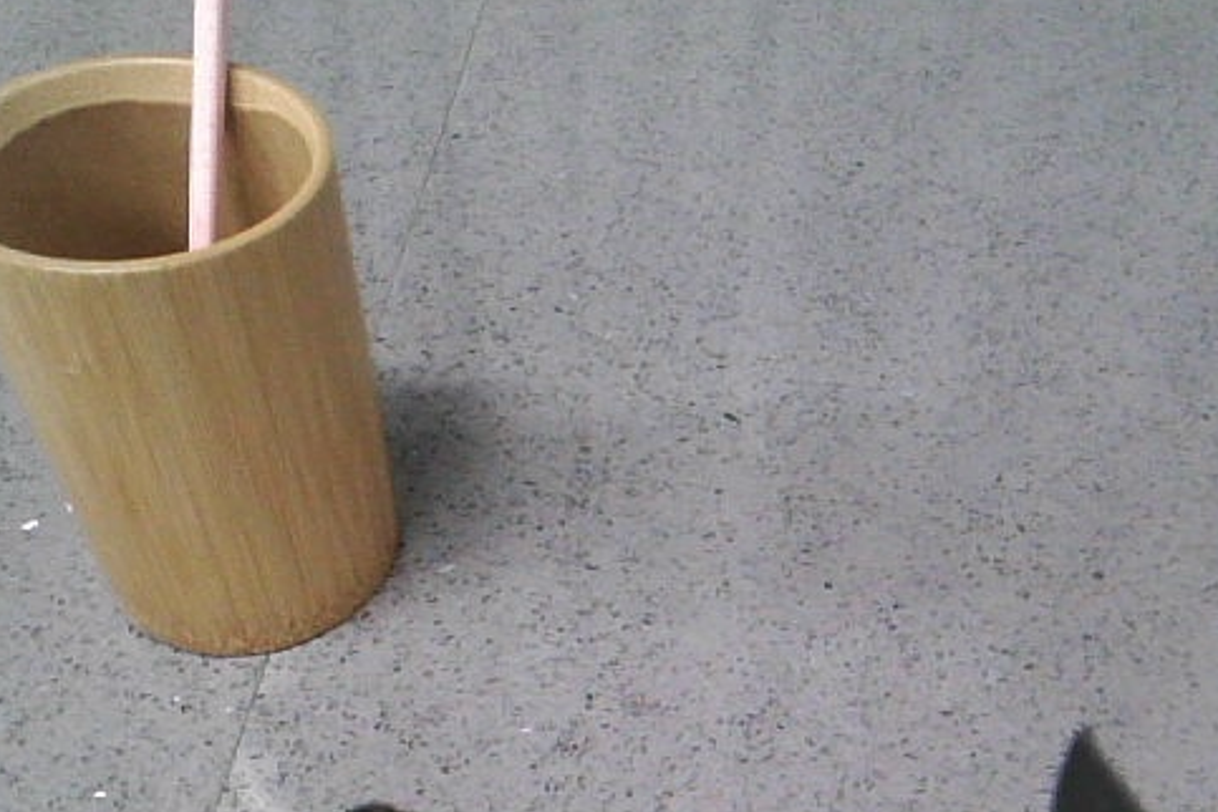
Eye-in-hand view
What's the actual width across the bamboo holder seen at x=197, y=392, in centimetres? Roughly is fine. about 8 centimetres
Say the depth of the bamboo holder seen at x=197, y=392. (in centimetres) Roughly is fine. about 27 centimetres
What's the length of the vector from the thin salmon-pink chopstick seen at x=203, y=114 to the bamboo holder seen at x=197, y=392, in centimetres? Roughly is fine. about 7 centimetres
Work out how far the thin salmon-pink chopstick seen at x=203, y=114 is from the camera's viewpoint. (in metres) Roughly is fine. about 0.29 metres
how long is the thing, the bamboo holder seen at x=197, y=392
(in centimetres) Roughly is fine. about 15 centimetres
